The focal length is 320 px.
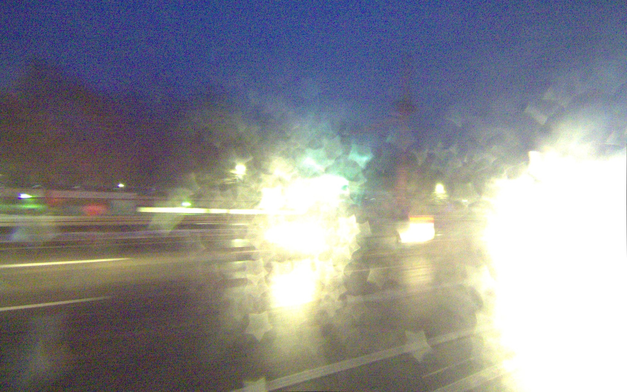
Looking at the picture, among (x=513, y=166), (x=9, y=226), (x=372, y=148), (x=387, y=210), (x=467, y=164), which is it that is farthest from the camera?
(x=513, y=166)

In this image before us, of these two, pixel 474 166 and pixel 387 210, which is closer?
pixel 387 210

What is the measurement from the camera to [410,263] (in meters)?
7.32

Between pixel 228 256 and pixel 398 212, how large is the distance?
469cm

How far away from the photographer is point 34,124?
21.0 metres

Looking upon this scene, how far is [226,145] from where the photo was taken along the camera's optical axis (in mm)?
27042

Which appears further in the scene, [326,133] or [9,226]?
[326,133]

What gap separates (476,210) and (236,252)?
19.5m

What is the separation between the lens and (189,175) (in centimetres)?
3756

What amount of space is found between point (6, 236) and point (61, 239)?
4.66 feet

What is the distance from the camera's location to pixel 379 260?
828 cm

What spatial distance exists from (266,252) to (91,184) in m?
59.1

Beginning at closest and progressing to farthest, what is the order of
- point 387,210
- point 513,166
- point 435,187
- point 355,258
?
1. point 355,258
2. point 387,210
3. point 435,187
4. point 513,166

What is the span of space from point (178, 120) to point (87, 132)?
11282 millimetres

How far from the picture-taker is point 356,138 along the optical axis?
31526 millimetres

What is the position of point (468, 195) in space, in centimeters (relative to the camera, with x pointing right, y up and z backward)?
(2006, 35, -4220)

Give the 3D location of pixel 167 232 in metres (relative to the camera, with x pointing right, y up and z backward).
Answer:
(-5.40, -1.18, -11.70)

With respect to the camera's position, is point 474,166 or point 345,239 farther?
point 474,166

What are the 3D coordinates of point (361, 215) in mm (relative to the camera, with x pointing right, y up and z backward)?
(1206, -442, -8506)

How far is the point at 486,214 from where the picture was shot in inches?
782

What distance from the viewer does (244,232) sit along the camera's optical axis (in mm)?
12775

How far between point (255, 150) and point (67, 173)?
24795 millimetres

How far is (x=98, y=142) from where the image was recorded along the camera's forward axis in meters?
36.2
